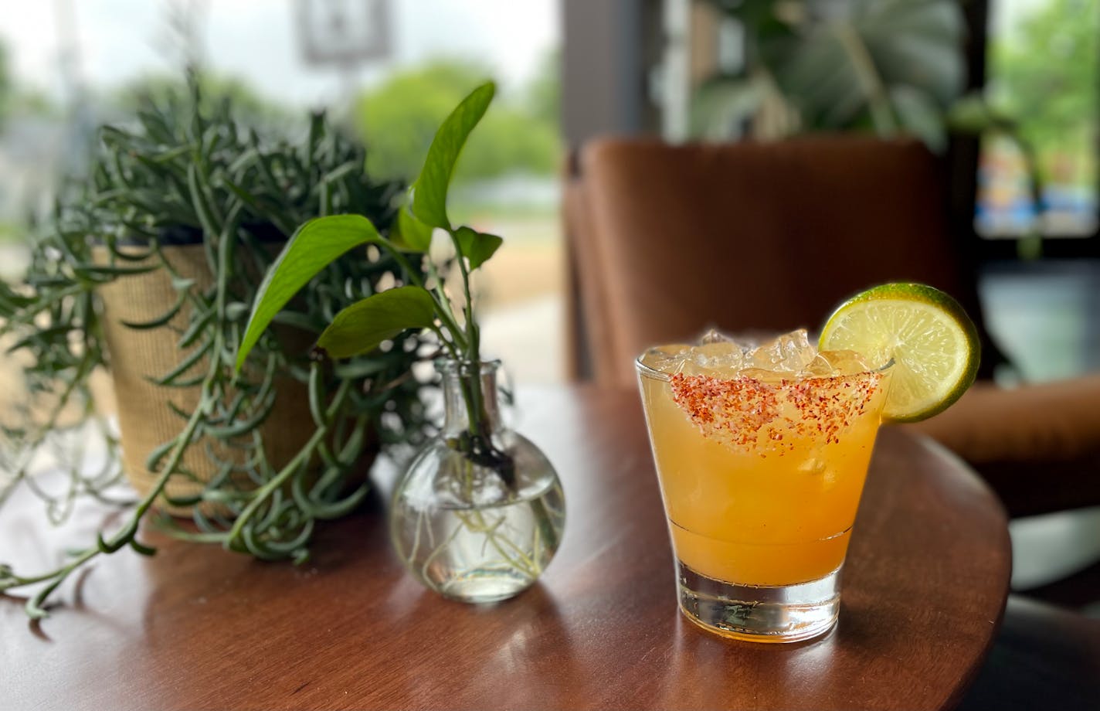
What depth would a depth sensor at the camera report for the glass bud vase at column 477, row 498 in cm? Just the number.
59.6
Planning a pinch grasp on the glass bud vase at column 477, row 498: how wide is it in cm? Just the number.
7.7
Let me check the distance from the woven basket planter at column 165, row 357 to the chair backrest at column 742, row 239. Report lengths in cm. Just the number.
85.9
